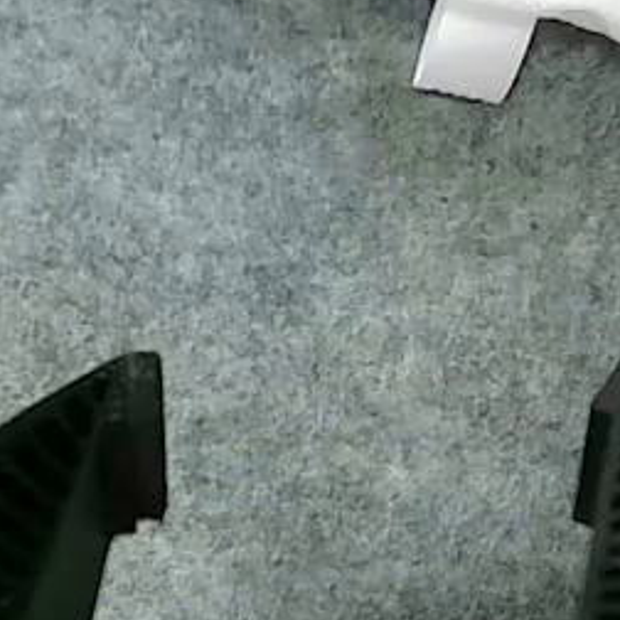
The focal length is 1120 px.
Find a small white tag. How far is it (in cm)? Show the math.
Location: (473, 52)
Edge pixels: (424, 40), (520, 62)
Span in pixels = √((520 - 424)² + (62 - 40)²) = 98 px
True span ≈ 1.5 cm
Distance = focal length × true span / span in pixels = 1120 × 1.5 / 98 = 17.1 cm
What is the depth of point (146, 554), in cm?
19.6
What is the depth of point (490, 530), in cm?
19.3
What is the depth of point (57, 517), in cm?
10.3
